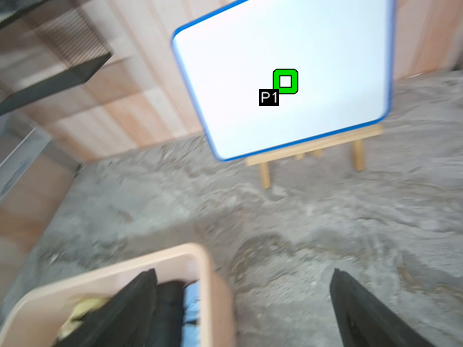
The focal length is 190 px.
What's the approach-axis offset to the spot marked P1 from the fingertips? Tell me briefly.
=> Roughly 265 mm ahead of the tips.
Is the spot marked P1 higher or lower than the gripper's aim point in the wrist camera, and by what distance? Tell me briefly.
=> You need 70 mm up.
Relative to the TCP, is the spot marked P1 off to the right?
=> Yes
